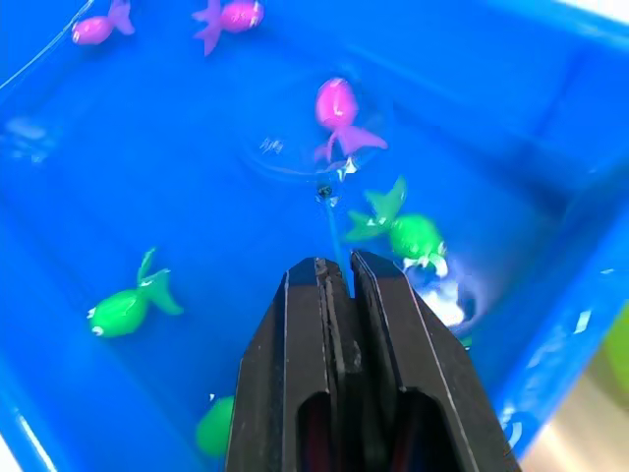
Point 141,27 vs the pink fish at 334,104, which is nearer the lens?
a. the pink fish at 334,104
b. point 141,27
a

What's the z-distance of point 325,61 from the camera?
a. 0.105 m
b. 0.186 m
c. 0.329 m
b

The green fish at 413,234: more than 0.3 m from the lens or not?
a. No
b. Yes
a

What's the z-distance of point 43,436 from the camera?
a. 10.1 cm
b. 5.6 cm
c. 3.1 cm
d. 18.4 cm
a

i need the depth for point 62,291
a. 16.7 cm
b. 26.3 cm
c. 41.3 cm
a

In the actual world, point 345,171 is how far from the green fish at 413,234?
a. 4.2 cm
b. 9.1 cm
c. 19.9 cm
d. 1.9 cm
a

